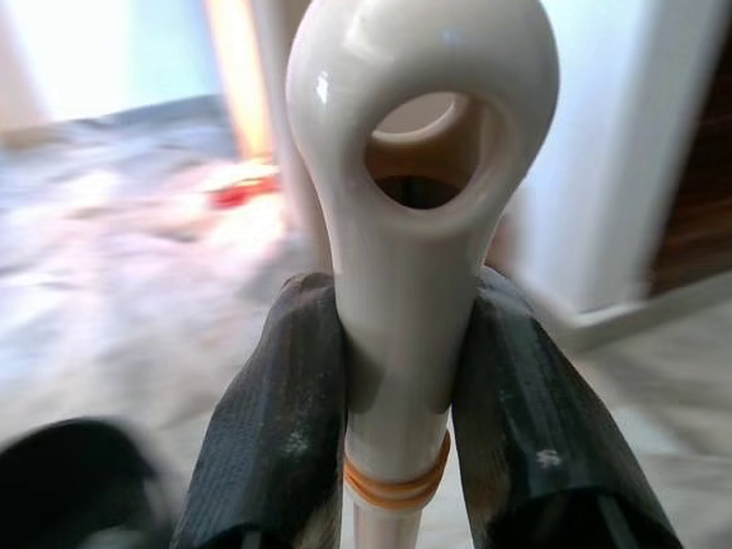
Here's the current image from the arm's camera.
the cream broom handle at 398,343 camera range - 7.6 cm
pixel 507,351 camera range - 6.9 cm
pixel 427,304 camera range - 7.1 cm
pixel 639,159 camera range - 87.4 cm
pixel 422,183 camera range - 7.4 cm
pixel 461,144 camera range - 6.8 cm
